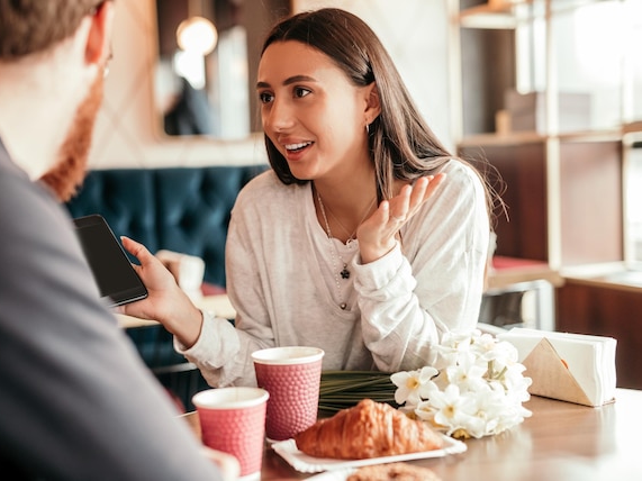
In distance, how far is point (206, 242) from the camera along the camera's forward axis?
344cm

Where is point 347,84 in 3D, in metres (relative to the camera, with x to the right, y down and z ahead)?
(0.05, -0.32, 1.57)

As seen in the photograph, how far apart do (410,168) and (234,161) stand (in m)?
2.09

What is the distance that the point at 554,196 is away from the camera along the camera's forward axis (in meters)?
3.32

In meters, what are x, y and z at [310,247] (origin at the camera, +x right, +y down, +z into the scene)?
(-0.02, 0.02, 1.59)

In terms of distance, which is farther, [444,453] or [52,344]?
[444,453]

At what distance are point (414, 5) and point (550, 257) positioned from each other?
1.40 meters

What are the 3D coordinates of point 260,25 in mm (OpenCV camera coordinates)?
(-280, -994, 3553)

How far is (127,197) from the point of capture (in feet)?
10.8

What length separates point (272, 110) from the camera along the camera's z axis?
154 cm

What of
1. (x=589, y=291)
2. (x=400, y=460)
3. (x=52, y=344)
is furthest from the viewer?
(x=589, y=291)

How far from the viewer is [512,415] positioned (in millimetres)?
1038

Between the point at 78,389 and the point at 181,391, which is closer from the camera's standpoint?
the point at 78,389

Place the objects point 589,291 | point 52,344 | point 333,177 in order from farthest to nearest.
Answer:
point 589,291, point 333,177, point 52,344

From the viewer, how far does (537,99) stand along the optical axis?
3315 mm

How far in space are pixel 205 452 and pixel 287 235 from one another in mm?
841

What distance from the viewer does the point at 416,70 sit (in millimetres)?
3770

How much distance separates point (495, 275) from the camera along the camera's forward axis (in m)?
3.23

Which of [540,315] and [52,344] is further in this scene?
[540,315]

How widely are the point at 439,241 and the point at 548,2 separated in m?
2.13

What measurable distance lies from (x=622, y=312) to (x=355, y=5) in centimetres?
184

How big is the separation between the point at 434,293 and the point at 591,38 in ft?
8.08

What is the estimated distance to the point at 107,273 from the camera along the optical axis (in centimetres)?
118
